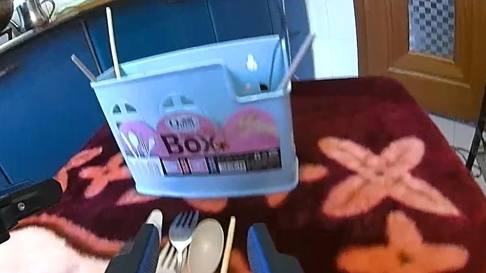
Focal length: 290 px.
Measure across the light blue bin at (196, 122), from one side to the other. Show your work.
Real span ≈ 15.8 cm
Edge pixels: (185, 49), (207, 197)
Apparent span = √((207 − 185)² + (197 − 49)²) = 150 px
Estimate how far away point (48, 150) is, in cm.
71.2
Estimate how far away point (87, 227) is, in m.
0.293
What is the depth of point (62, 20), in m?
0.614
